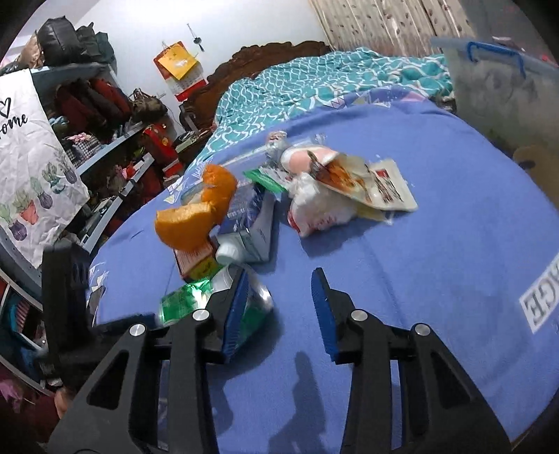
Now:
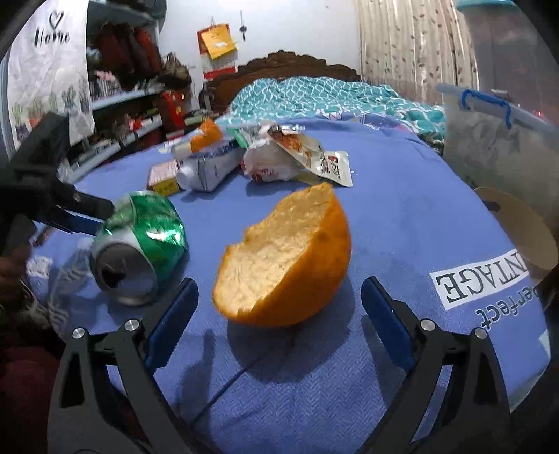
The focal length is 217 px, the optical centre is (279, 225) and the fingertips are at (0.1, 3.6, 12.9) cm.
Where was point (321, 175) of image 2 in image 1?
[385, 207]
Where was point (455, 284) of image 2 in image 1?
[537, 302]
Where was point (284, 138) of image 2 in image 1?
[330, 174]
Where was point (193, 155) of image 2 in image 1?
[226, 225]
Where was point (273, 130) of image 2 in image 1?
[316, 170]
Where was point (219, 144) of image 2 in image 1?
[245, 196]
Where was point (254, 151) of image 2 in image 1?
[305, 206]
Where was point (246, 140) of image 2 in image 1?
[274, 181]
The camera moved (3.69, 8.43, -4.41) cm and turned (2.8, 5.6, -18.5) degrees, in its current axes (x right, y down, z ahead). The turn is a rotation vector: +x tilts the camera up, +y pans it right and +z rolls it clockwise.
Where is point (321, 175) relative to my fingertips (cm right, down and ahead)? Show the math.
Match in image 1: (385, 207)
Lens distortion: small
Without the rotation = (385, 207) rotated by (-2.8, -5.6, 18.5) degrees = (359, 248)
Disparity in y = 248 - 175 = 73 px
Pixels from centre = 248 - 225 = 23 px
Depth = (focal length · move down - pixels from centre · move ahead) / disparity = (217 · 8.43 - 23 · (-4.41)) / 73 = (1829.31 - (-101.43)) / 73 = 1930.74 / 73 = 26.4 cm
Right of the camera ≈ 5.3 cm
Down from the camera ≈ -6.4 cm
From the fingertips = (right, down, depth) - fingertips = (5.3, -6.4, 26.4) - (0.1, 3.6, 12.9) = (5.2, -10.0, 13.5) cm
Between the fingers? no
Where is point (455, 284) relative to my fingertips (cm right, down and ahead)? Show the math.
Match in image 1: (537, 302)
Lens distortion: too large to triangulate
Depth ≈ 12.2 cm
Right of the camera ≈ 13.7 cm
Down from the camera ≈ 4.5 cm
From the fingertips = (right, down, depth) - fingertips = (13.7, 4.5, 12.2) - (0.1, 3.6, 12.9) = (13.6, 0.9, -0.7) cm
Between the fingers? no
